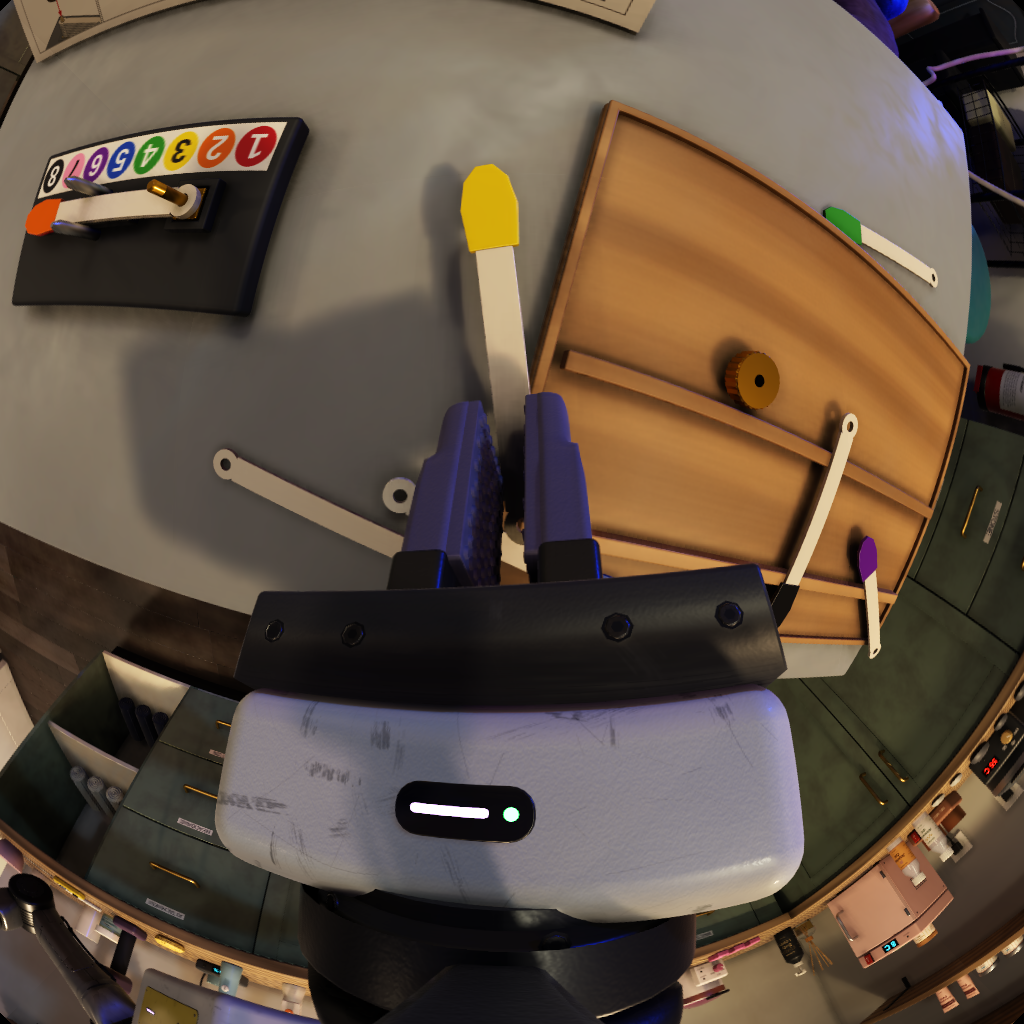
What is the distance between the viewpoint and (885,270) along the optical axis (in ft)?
0.50

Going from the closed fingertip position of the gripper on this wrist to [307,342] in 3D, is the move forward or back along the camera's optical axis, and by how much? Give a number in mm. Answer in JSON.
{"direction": "forward", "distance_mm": 25}

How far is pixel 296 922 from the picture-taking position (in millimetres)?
543

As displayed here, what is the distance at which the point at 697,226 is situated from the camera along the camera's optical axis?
0.15 meters

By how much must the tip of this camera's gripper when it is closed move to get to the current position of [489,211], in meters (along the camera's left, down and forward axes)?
(0.008, -0.077, -0.014)

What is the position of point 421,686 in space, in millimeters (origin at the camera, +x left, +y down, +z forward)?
(14, 26, 60)

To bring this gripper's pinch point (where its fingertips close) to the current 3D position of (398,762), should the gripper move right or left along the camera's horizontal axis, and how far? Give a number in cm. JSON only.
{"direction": "left", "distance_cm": 1.7}

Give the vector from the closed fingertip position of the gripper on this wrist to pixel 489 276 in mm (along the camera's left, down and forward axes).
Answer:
(8, -54, -8)

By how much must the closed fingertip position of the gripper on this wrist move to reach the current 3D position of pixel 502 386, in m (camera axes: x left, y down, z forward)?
(0.004, -0.019, 0.002)

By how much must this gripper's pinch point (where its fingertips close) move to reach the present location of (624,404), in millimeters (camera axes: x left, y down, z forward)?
(-46, -25, 41)

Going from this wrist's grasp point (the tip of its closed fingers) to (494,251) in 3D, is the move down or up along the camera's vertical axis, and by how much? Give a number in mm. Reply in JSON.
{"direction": "up", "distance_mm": 63}

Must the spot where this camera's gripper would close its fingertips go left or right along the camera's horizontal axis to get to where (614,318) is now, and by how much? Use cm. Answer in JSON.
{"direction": "right", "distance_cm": 4.1}

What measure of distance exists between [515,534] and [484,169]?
0.412 ft

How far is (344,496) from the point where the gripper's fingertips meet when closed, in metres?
0.09

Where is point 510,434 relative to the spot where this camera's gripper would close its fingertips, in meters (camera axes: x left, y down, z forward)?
(0.001, -0.005, 0.006)

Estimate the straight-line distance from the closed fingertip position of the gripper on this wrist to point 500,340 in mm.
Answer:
34

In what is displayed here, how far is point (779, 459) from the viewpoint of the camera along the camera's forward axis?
188mm

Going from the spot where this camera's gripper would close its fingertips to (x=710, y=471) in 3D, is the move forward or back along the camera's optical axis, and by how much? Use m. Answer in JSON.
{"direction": "forward", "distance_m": 0.056}
